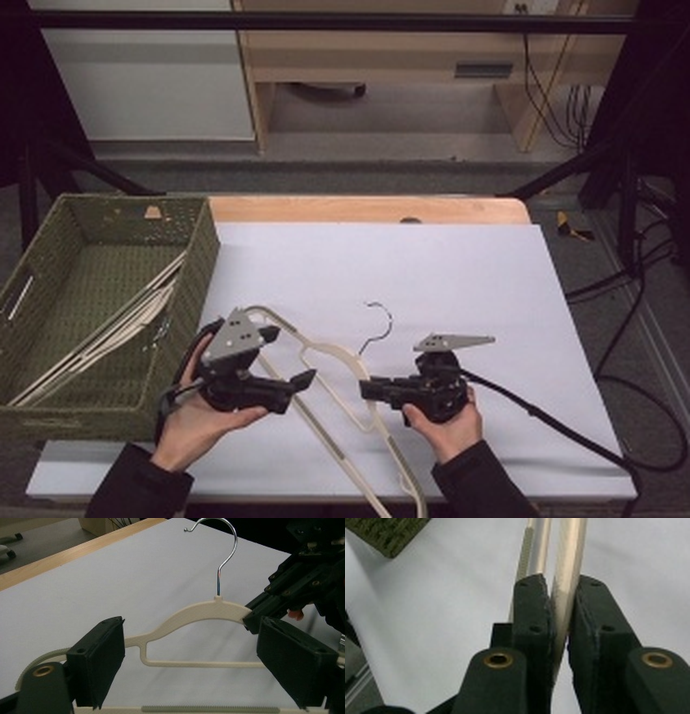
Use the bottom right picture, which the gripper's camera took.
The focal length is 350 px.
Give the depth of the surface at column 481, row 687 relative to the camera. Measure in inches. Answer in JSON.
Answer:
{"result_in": 2.6}
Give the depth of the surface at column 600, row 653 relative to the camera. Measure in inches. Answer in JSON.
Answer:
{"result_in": 3.1}
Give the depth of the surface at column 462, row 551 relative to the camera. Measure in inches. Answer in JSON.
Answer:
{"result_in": 11.4}
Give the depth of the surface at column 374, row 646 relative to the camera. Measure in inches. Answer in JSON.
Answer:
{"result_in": 11.5}
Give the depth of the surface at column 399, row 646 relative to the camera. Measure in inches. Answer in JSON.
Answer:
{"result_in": 10.8}
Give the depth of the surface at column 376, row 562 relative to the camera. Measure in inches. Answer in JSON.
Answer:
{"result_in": 14.4}
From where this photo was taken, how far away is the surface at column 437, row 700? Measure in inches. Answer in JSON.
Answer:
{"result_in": 8.9}
